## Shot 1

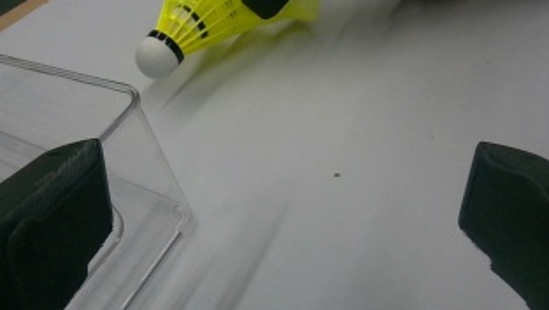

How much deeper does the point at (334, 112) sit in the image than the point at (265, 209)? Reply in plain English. It's 1.7 inches deeper.
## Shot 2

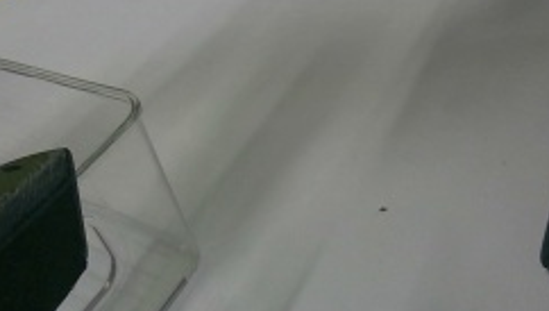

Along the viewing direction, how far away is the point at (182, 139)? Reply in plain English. Its depth is about 9.9 inches.
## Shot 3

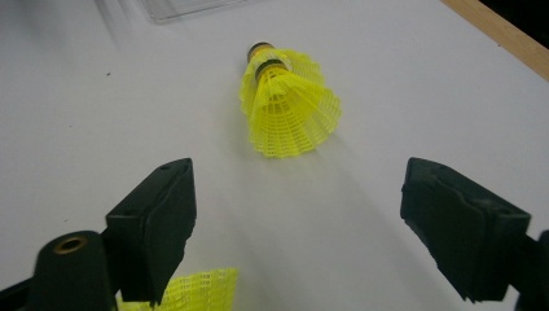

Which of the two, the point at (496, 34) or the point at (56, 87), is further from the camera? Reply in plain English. The point at (496, 34) is further.
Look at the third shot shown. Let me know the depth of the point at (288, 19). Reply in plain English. Roughly 11.6 inches.
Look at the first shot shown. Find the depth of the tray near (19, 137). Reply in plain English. The tray near (19, 137) sits about 9.7 inches away.
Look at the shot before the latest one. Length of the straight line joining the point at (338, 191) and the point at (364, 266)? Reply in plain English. 1.6 inches or so.
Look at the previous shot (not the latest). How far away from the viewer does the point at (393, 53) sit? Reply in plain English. It's 11.0 inches away.
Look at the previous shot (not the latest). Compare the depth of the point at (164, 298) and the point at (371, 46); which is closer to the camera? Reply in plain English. Should be the point at (164, 298).
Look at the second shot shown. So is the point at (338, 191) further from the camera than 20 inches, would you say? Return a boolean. false
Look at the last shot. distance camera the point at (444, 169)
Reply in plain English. Roughly 3.3 inches.
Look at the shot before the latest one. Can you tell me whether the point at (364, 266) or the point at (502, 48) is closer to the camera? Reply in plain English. The point at (364, 266) is closer.
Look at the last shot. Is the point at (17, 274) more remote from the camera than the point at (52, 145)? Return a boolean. false
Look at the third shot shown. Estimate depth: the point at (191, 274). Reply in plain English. I'd say 6.2 inches.
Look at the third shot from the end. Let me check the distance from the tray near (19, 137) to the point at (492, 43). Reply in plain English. Close to 12.6 inches.
